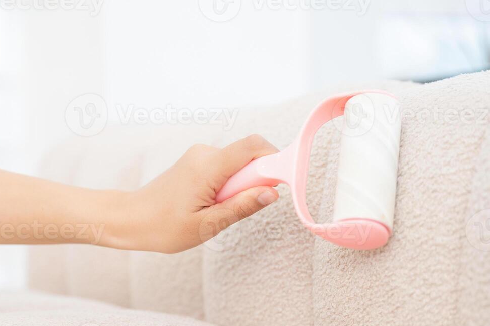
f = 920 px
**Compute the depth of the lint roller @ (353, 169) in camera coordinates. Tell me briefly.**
Looks like 81.8 cm.

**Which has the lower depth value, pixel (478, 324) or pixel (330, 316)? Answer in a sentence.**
That would be pixel (478, 324).

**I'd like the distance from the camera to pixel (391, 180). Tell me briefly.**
Roughly 81.0 cm from the viewpoint.

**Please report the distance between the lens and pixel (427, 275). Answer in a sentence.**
The depth is 77.5 cm.

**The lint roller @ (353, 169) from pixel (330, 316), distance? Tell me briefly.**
Looks like 14.5 cm.

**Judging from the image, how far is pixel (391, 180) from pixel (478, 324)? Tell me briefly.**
15.2 cm or so.

